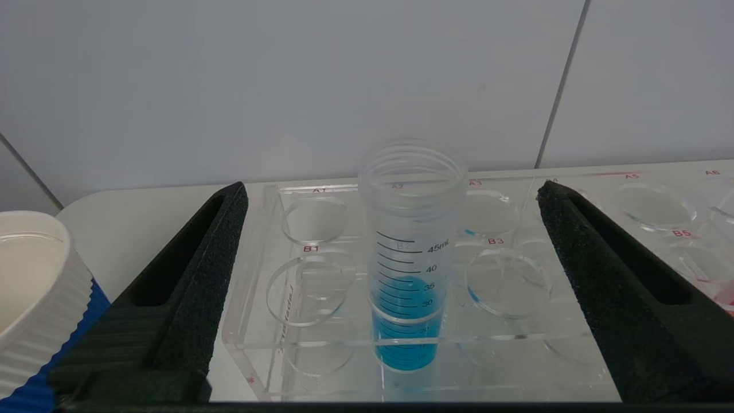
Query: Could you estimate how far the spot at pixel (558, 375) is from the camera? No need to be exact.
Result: 18 cm
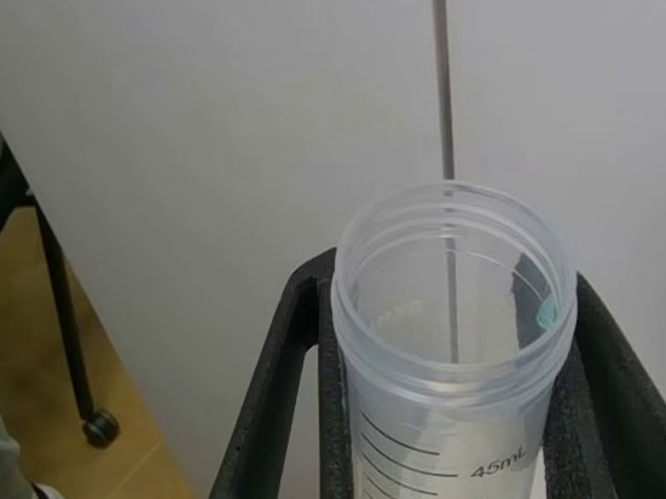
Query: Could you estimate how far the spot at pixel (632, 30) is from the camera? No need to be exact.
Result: 27 cm
